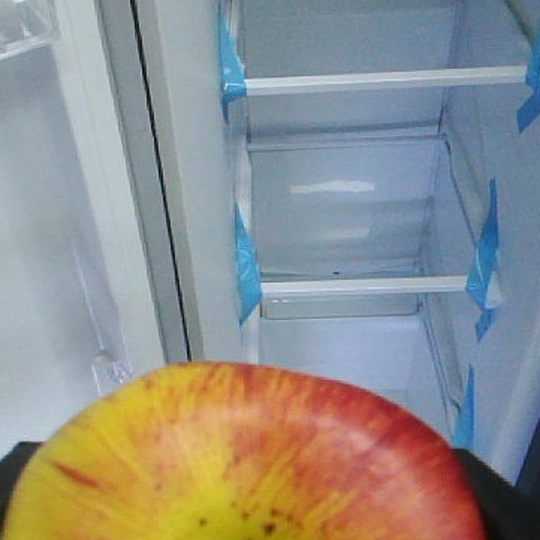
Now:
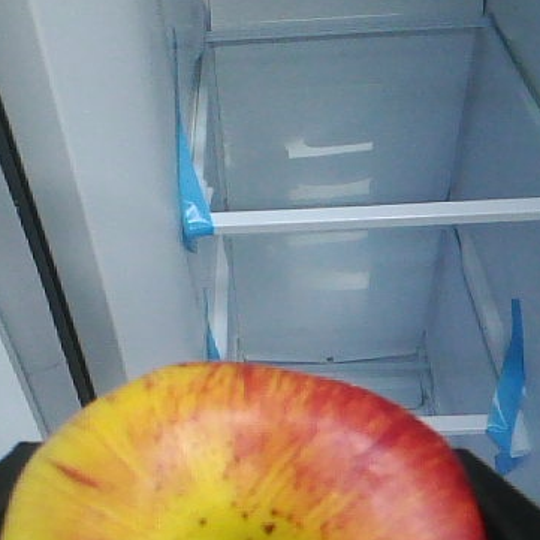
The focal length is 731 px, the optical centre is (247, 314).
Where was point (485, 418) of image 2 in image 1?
[466, 278]
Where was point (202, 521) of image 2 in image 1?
moved
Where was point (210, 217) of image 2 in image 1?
[244, 82]
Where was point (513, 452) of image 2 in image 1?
[488, 304]
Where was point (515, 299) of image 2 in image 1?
[492, 180]
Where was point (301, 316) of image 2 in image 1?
[311, 229]
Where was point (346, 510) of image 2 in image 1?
moved
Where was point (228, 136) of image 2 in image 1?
[249, 61]
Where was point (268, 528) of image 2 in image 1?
moved
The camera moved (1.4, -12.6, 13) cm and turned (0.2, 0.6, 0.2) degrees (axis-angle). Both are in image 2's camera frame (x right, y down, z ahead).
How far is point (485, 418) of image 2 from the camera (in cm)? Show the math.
Same point in image 1: (466, 278)
Lens distortion: small
With the camera's turn undone = (466, 278) rotated by (-0.2, -0.6, -0.2) degrees = (458, 280)
Shift in y = 280 - 418 = -138 px
Pixels from centre = 280 - 314 = -34 px
Depth = (focal length * move down - pixels from centre * move ahead) / shift = (731 * (-12.6) - (-34) * 13) / (-138) = (-9210.6 - (-442)) / (-138) = -8768.6 / (-138) = 63.5 cm
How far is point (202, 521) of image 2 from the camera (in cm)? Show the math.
Same point in image 1: it moved, so can't triangulate
Depth ≈ 8.6 cm
